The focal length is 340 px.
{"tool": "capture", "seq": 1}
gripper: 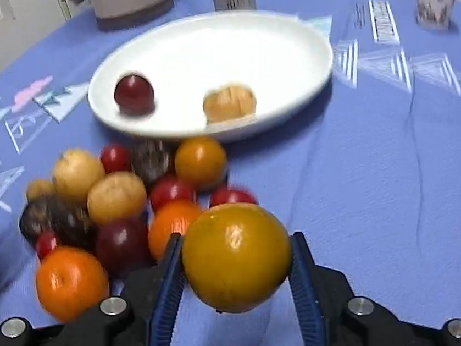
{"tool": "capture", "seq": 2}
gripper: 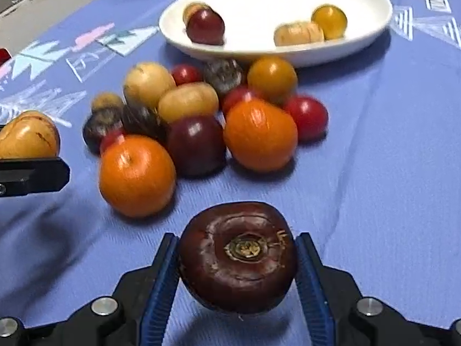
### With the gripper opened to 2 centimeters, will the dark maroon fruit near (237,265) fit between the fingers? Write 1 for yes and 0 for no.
0

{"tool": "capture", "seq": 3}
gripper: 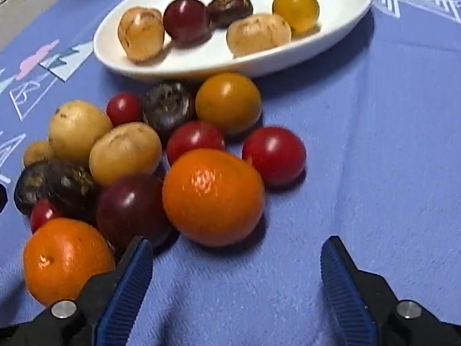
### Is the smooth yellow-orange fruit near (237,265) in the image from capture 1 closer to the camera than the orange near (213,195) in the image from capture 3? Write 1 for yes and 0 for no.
1

